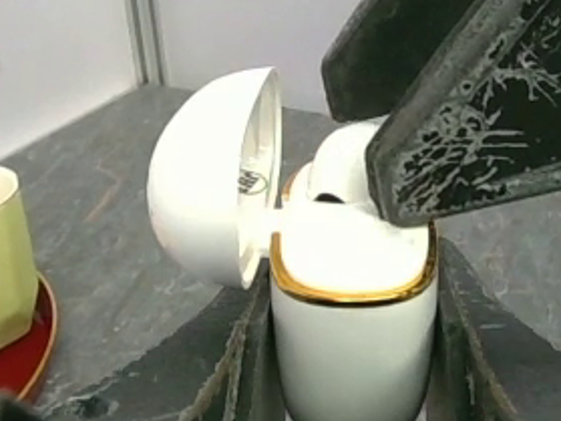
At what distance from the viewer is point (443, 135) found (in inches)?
4.09

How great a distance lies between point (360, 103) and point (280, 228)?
3.6cm

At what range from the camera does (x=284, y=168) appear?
78.0 centimetres

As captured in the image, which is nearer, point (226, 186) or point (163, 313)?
point (226, 186)

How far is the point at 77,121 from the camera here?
3.007 ft

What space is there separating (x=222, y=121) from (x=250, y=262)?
0.065 feet

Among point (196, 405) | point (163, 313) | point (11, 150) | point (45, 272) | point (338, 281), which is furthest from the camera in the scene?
point (11, 150)

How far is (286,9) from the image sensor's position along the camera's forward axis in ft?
2.958

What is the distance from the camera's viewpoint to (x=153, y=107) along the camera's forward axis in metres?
0.940

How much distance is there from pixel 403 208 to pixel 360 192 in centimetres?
1.1

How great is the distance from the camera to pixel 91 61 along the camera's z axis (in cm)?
97.0

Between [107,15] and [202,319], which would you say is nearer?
[202,319]

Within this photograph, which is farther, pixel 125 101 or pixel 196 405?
pixel 125 101

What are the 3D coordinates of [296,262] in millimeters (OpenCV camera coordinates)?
(2, 7, 103)

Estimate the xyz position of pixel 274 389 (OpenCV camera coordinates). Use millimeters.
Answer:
(-1, 25, 112)

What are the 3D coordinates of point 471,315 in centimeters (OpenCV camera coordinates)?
(2.6, 1.4, 10.4)

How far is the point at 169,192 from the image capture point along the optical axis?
102 millimetres

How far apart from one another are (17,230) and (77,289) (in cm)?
10.8

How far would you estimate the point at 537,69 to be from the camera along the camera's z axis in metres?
0.099

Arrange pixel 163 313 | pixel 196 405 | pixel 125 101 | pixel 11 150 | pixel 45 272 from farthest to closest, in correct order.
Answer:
pixel 125 101 > pixel 11 150 > pixel 45 272 > pixel 163 313 > pixel 196 405

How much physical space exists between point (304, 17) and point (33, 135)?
0.333 meters

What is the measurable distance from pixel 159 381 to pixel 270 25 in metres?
0.868

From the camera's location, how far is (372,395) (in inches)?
3.99
